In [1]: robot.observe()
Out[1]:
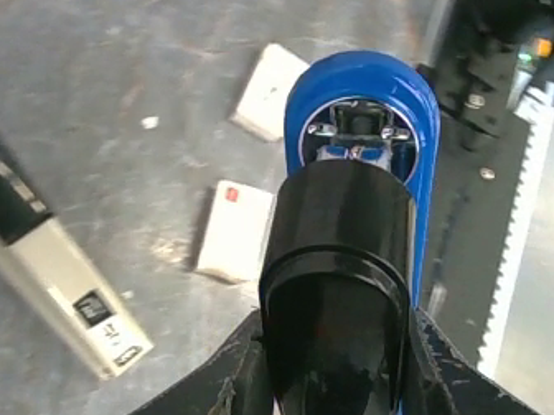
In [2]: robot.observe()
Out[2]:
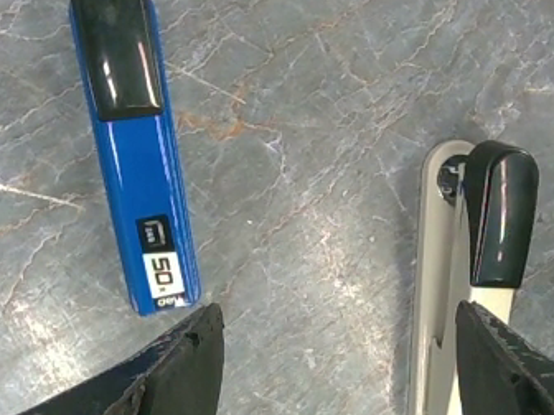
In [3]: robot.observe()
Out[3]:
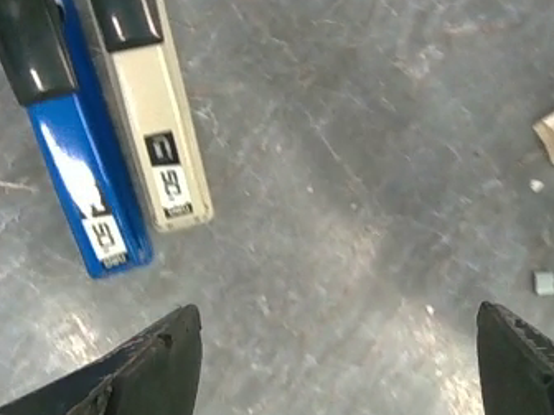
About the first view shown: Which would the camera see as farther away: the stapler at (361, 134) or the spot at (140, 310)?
the spot at (140, 310)

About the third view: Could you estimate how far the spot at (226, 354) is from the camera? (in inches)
~13.6 in

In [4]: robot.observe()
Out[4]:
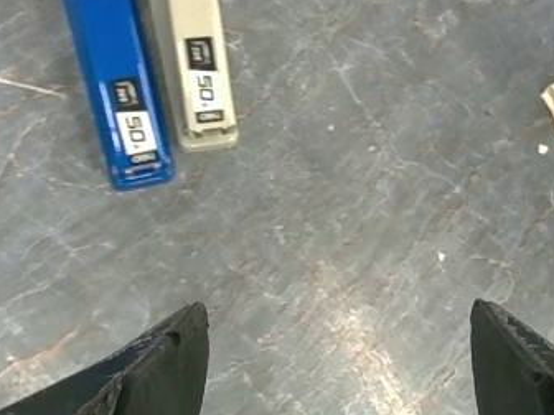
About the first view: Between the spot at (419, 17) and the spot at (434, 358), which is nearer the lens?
the spot at (434, 358)

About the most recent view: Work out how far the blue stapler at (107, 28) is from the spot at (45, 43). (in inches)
~2.2 in

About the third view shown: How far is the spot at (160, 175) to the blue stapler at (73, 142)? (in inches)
~1.6 in

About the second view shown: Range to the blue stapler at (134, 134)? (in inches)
~10.2 in

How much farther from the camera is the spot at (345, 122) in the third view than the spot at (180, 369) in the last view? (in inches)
9.1 in

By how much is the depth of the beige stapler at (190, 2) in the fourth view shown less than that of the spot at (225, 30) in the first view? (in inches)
3.9 in

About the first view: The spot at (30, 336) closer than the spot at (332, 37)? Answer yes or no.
yes

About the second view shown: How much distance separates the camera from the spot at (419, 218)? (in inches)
~13.1 in

